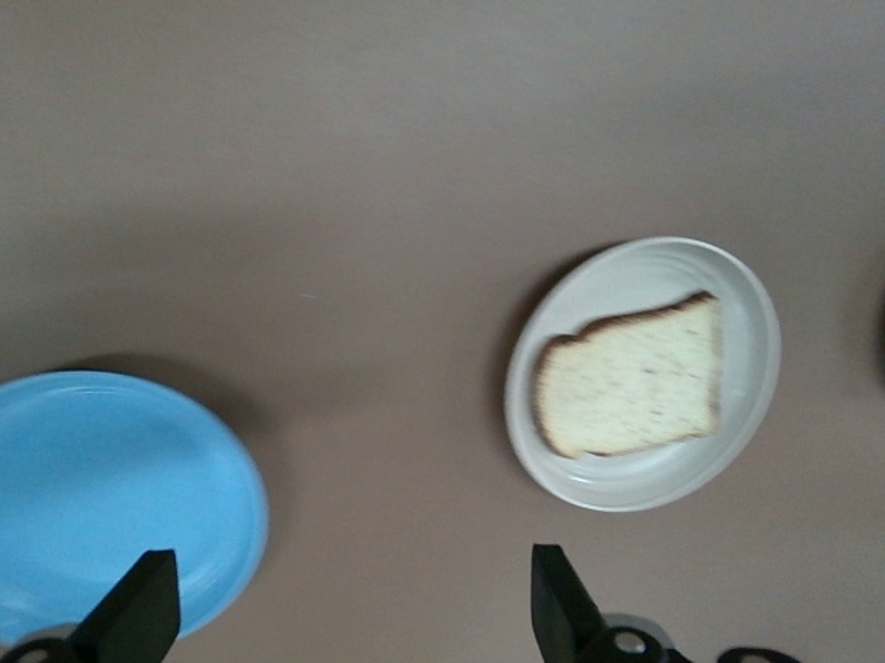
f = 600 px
**Tell me the sideways offset of the blue plate at x=57, y=475 relative to the end effector.**
19.9 centimetres left.

**Determine how far the end effector tips are from the slice at x=626, y=386.**
~29.7 centimetres.

**I need the approach-axis distance from the fingertips to the blue plate at x=57, y=475.**
~19.7 centimetres.

